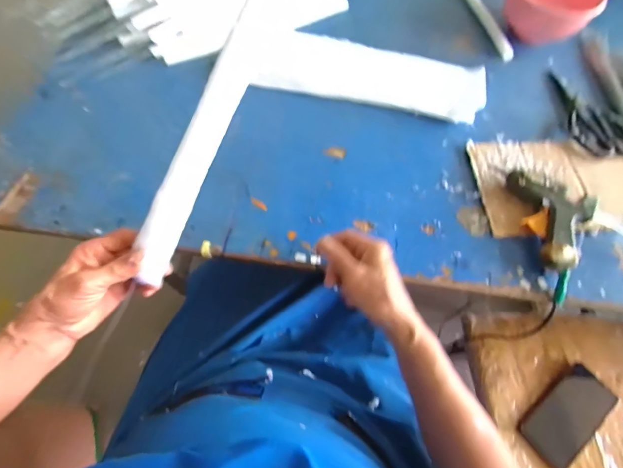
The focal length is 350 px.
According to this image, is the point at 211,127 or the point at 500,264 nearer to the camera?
the point at 211,127

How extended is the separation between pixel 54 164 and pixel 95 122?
0.267 ft

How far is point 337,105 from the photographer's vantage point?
0.521m

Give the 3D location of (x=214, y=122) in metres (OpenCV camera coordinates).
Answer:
(-0.093, -0.106, 0.333)

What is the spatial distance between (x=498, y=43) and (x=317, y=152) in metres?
0.398

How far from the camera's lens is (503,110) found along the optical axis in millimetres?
539

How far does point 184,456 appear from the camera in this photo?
9.19 inches

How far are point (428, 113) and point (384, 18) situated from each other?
0.234 metres

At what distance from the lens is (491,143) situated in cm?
50.6

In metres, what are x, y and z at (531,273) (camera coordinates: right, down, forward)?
(0.273, 0.049, 0.424)

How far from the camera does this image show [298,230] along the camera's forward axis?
1.430 feet

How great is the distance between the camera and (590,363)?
594 millimetres

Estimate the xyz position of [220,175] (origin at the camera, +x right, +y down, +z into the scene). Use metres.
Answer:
(-0.120, -0.076, 0.457)

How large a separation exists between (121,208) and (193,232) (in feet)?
0.342

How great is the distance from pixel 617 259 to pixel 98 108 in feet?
2.402

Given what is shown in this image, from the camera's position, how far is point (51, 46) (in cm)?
51.9

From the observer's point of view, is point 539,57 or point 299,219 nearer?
point 299,219

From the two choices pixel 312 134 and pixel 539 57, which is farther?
pixel 539 57

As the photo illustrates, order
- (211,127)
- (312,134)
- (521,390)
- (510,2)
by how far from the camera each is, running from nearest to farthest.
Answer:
(211,127) < (312,134) < (521,390) < (510,2)

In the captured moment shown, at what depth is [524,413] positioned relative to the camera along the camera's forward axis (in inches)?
21.15

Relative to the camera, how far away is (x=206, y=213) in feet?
1.427

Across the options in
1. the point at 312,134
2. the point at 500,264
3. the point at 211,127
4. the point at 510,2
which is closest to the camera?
the point at 211,127

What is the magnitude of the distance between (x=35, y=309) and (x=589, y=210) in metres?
0.604
